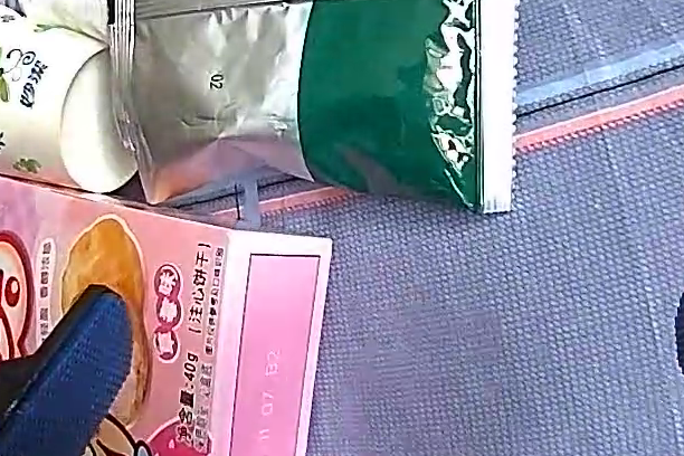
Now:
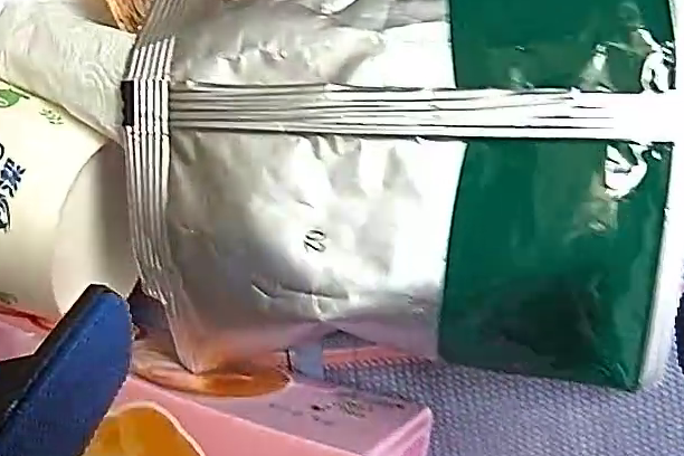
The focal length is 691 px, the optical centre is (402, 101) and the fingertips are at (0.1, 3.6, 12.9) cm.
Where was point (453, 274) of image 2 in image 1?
[304, 98]
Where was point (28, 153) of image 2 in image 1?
[50, 56]
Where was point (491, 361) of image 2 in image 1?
[351, 176]
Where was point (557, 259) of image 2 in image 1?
[383, 85]
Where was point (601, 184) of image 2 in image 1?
[414, 26]
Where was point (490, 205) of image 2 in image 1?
[330, 46]
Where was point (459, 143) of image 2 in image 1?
[308, 3]
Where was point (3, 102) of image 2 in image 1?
[40, 29]
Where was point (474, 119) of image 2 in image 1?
out of view
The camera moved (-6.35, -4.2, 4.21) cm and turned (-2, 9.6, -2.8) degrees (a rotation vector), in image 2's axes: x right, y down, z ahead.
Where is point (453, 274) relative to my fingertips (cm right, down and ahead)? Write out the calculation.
Same point in image 1: (304, 98)
Lens distortion: small
Corrected for the turn = (304, 98) rotated by (2, -9.6, 2.8) degrees = (183, 65)
Disparity in x = 183 - 453 = -270 px
Pixels from centre = 183 - 402 = -219 px
Depth = (focal length * move right - pixels from centre * move ahead) / disparity = (691 * (-6.35) - (-219) * 4.21) / (-270) = (-4387.85 - (-921.99)) / (-270) = -3465.86 / (-270) = 12.8 cm
Right of the camera = (x - centre x) * depth / focal length = (453 - 402) * 12.8 / 691 = 0.9 cm
Down from the camera = (y - centre y) * depth / focal length = (274 - 101) * 12.8 / 691 = 3.2 cm
From the fingertips = (right, down, depth) - fingertips = (0.9, 3.2, 12.8) - (0.1, 3.6, 12.9) = (0.8, -0.4, -0.1) cm
Between the fingers? yes
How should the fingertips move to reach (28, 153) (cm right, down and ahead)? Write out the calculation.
Same point in image 1: (50, 56)
Lens distortion: too large to triangulate
Depth by eye: about 14.9 cm
Right of the camera: about -9.0 cm
Down from the camera: about 1.3 cm
From the fingertips = (right, down, depth) - fingertips = (-9.0, 1.3, 14.9) - (0.1, 3.6, 12.9) = (-9.1, -2.3, 2.0) cm
Between the fingers? no
